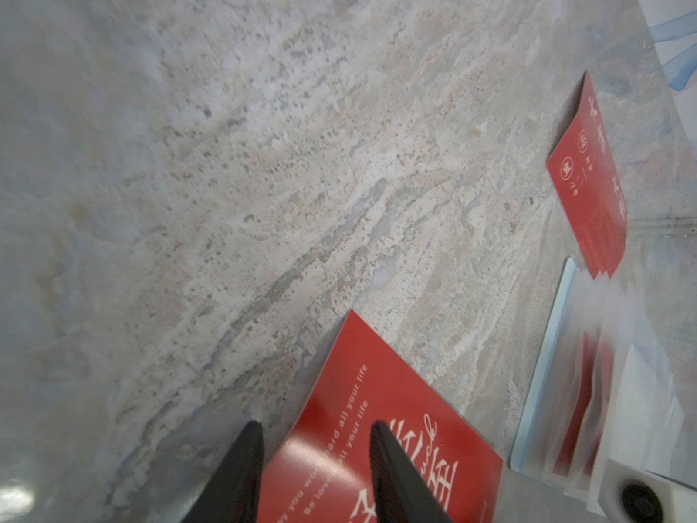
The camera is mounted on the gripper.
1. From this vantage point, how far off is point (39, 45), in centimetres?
6.0
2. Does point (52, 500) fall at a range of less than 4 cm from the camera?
Nope
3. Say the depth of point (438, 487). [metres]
0.137
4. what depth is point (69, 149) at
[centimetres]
6.4
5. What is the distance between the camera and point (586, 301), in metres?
0.232
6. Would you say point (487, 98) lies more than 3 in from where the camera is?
Yep
